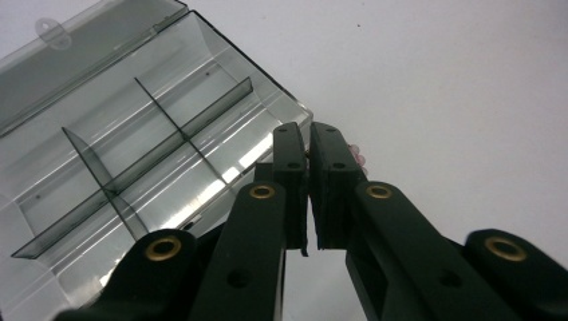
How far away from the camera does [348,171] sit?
0.082 meters

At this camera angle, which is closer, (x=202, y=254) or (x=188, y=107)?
(x=202, y=254)

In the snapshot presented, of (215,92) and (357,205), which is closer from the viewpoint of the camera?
(357,205)

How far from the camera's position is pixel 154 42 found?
0.200 metres

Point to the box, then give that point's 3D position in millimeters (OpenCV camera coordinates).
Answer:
(134, 141), at (-110, -14, 215)

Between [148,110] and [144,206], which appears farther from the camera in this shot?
[148,110]

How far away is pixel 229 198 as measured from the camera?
187mm

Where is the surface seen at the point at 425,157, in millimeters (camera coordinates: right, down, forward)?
(97, -2, 196)

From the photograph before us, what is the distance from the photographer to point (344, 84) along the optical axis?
0.734ft

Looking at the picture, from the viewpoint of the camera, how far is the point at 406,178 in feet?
0.627

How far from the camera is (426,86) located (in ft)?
0.717

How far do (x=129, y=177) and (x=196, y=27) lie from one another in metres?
0.117

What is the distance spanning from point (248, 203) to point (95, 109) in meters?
0.198

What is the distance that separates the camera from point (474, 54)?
0.227 meters

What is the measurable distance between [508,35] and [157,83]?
11.19 inches

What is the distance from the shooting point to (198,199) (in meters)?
0.194

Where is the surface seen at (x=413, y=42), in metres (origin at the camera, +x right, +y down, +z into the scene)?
(0.107, -0.097, 0.236)

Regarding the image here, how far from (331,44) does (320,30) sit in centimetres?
1.9
